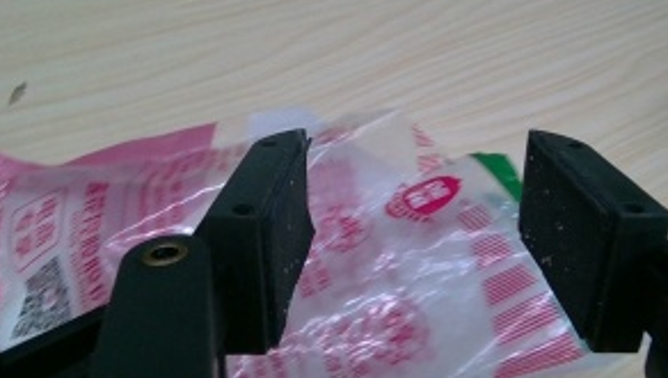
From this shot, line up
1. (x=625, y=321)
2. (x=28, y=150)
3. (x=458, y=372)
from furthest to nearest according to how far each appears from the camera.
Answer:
(x=28, y=150)
(x=458, y=372)
(x=625, y=321)

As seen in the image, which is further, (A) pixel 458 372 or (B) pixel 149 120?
(B) pixel 149 120

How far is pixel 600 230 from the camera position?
75 millimetres

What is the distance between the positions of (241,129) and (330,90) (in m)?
0.052

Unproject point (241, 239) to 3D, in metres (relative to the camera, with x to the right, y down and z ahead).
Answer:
(-0.014, 0.008, 0.077)

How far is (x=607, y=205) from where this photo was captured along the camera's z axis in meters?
0.075

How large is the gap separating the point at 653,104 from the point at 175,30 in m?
0.277

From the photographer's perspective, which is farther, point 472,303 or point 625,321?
point 472,303

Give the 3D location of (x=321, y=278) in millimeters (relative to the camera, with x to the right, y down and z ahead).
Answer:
(-4, 28, 161)

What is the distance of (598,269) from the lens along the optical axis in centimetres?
7.6

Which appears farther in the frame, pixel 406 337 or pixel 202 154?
pixel 202 154

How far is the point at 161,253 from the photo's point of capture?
0.076 meters

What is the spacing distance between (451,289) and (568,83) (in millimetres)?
177

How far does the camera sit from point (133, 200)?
170 millimetres

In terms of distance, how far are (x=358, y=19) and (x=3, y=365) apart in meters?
0.274

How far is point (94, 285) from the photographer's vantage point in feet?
0.517

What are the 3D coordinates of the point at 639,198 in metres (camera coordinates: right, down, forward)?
(0.049, 0.002, 0.076)

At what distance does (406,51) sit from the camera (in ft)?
0.936

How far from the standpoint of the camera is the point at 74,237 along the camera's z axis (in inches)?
6.55

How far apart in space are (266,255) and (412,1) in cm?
27.8

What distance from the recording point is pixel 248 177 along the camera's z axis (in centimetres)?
8.8

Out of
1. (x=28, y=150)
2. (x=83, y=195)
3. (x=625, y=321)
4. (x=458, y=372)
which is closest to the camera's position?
(x=625, y=321)

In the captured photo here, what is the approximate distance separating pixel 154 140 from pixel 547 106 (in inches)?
7.77
